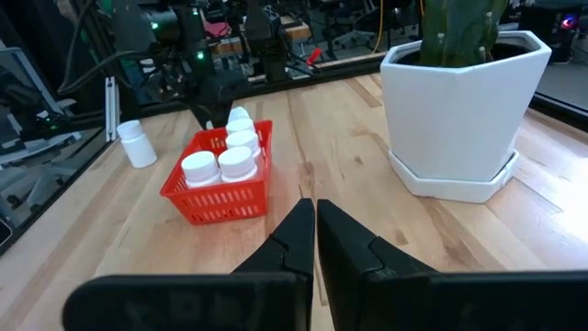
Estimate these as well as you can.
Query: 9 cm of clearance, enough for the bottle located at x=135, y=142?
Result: yep
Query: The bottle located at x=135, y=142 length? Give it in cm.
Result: 7.6 cm
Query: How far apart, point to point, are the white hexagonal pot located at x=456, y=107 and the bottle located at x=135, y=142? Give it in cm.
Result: 44.9 cm
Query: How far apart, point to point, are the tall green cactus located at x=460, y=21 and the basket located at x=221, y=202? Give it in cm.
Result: 27.5 cm
